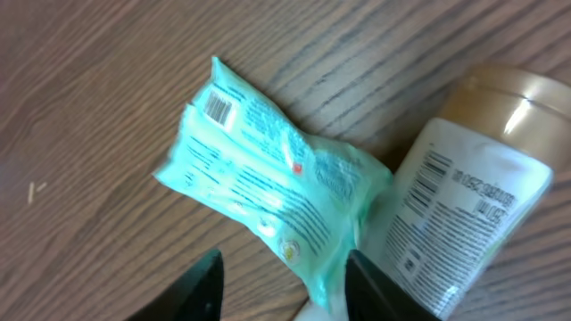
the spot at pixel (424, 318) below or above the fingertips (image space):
below
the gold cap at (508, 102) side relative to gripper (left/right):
right
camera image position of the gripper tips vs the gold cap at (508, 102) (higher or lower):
lower
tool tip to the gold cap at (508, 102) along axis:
3.0 centimetres
